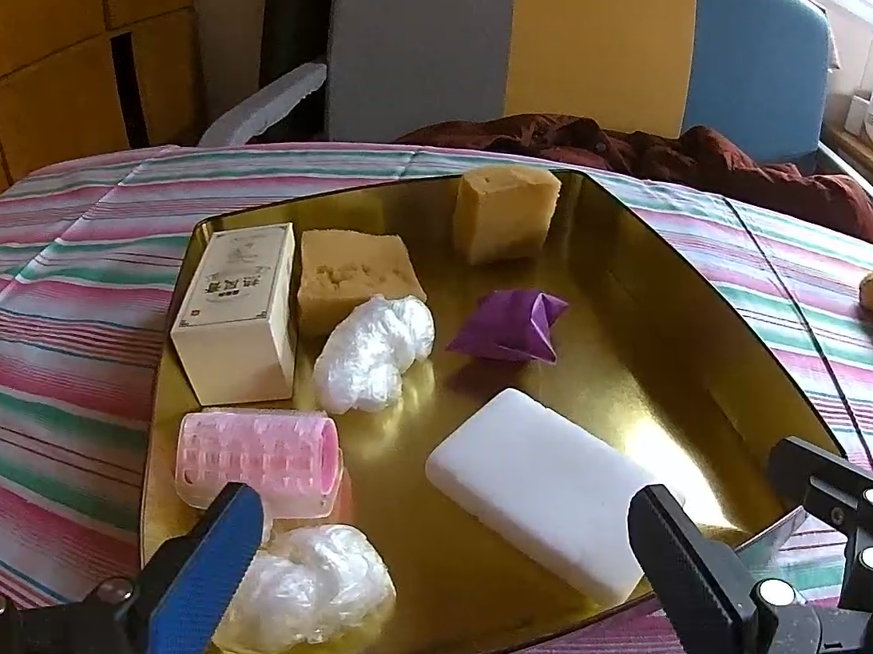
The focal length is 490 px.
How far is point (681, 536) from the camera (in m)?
0.084
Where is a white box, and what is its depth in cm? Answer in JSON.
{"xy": [231, 332], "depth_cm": 20.9}
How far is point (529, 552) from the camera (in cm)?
16.8
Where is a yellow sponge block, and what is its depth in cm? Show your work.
Location: (506, 206)
Opposite edges: (454, 215), (552, 215)
Size in pixels = 552 - 454 = 98 px
Actual size ~ 6.4 cm
Depth = focal length * actual size / size in pixels = 490 * 6.4 / 98 = 32.0 cm
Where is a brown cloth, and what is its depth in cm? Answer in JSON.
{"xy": [701, 159], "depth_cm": 71.6}
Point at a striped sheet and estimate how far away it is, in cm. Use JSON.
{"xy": [22, 375], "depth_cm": 24.4}
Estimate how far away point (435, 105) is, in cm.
91.8
